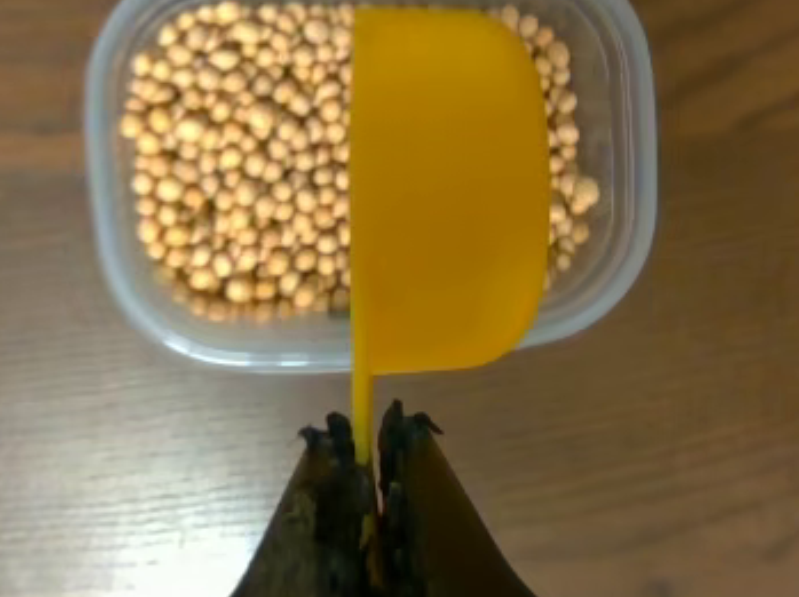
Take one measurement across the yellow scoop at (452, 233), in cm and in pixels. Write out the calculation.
True size ≈ 2.7 cm
Opposite edges: (354, 235), (547, 232)
Apparent size = √((547 − 354)² + (235 − 232)²) = 193 px
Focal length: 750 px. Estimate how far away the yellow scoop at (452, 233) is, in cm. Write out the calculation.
Depth = focal length × true size ÷ apparent size = 750 × 2.7 ÷ 193 = 10.5 cm
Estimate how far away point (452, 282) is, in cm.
10.0
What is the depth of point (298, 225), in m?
0.225
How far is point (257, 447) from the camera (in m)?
0.287
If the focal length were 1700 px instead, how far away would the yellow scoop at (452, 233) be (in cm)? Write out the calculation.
Depth = focal length × true size ÷ apparent size = 1700 × 2.7 ÷ 193 = 23.8 cm
